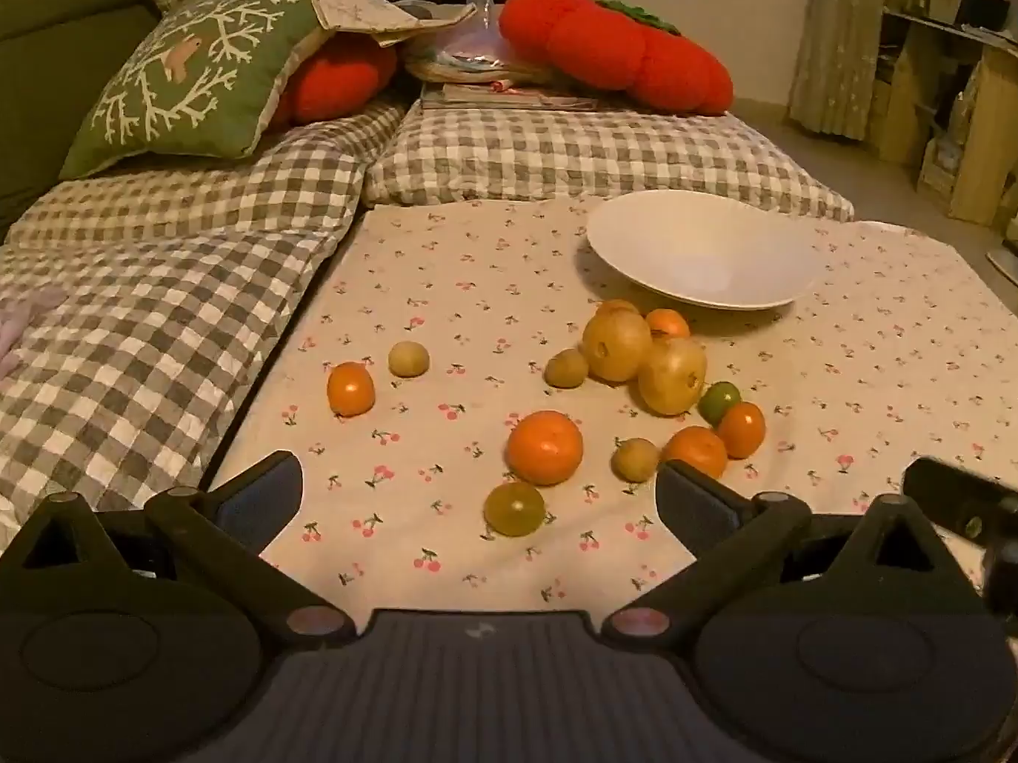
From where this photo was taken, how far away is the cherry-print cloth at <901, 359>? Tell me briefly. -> The depth is 38.8 centimetres.
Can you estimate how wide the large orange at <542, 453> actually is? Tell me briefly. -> I'd say 4.3 centimetres.
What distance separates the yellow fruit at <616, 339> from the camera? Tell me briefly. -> About 35.9 centimetres.
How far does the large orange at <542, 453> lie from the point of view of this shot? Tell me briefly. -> It's 29.8 centimetres away.
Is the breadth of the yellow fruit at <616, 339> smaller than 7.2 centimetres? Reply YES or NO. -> YES.
